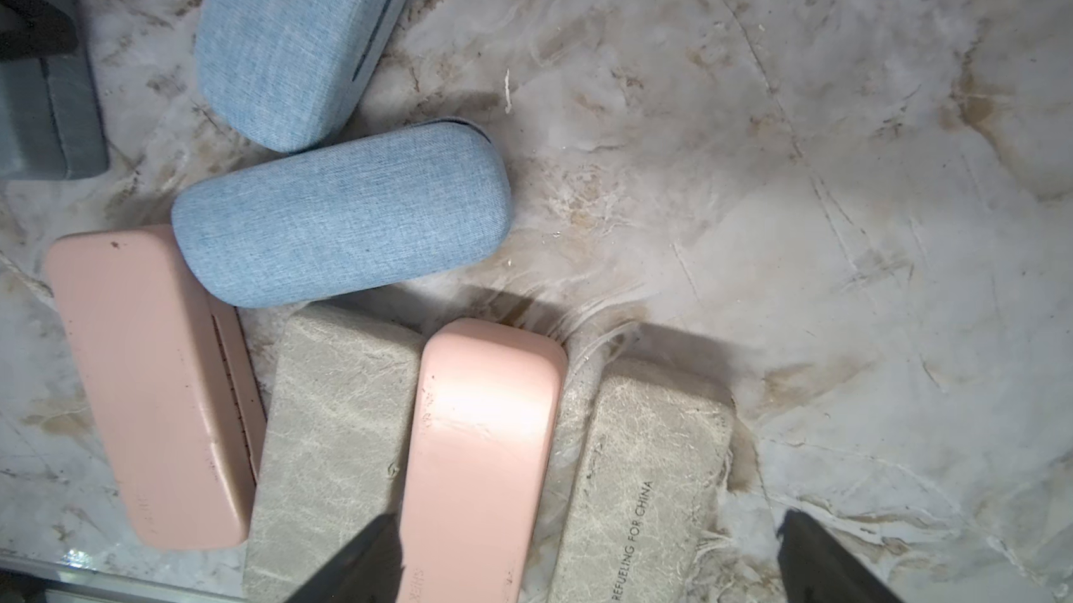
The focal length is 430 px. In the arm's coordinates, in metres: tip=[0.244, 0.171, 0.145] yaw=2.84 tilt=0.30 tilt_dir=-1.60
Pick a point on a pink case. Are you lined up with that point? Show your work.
Pink case: pixel (490, 384)
Where the gripper would land: (614, 368)
Offset right in the image ≈ -0.058 m
Offset up in the image ≈ -0.009 m
Image right, in the arm's axes = (cos(yaw), sin(yaw)) = (cos(2.84), sin(2.84)) = (-0.955, 0.297)
Image up, in the arm's axes = (-sin(yaw), cos(yaw)) = (-0.297, -0.955)
Move = offset right · image right + offset up · image up = -0.058 · (-0.955, 0.297) + (-0.009) · (-0.297, -0.955) = (0.058, -0.009) m
New position = tip + move = (0.244, 0.171) + (0.058, -0.009) = (0.302, 0.162) m
Distance to move = √(0.058² + (-0.009)²) = 0.059 m
Lined up (within 0.02 m)? 0.059 ≥ 0.02, so no
